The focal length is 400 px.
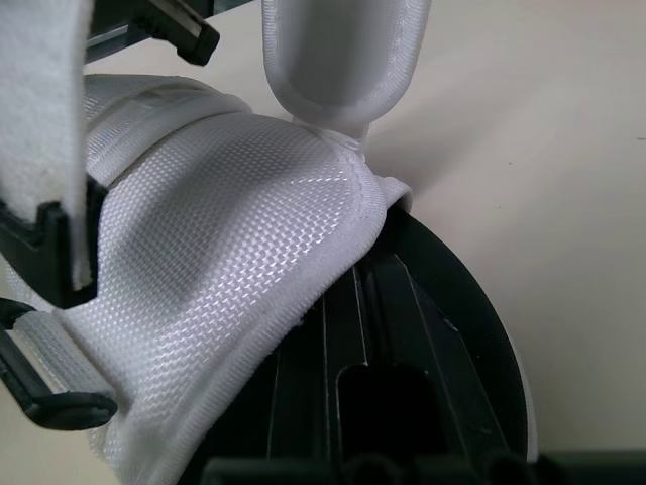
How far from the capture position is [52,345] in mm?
72

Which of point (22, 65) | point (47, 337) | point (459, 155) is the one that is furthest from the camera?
point (459, 155)

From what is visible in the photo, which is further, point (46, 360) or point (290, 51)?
point (290, 51)

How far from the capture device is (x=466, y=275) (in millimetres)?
89

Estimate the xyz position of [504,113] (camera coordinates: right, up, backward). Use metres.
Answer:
(0.083, 0.060, -0.184)

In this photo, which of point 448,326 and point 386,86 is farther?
point 386,86

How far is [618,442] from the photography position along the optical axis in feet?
0.266

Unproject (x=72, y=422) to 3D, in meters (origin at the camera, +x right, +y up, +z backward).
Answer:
(-0.042, -0.029, -0.064)

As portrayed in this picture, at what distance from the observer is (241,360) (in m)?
0.060

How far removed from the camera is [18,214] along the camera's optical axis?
0.057m

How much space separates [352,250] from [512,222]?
0.090m

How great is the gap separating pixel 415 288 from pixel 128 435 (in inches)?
2.12

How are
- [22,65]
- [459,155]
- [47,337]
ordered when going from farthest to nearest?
1. [459,155]
2. [47,337]
3. [22,65]

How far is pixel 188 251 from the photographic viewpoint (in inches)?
2.76

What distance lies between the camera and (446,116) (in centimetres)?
19.3

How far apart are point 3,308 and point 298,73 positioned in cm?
8.1

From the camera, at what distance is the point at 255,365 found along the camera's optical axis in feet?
0.200

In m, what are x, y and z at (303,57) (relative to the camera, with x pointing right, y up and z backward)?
(-0.005, 0.045, -0.095)

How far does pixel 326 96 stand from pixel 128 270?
60mm

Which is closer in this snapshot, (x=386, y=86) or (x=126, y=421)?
(x=126, y=421)

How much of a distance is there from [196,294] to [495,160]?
13.8 centimetres

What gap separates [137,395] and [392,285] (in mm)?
46

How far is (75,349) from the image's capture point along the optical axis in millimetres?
72
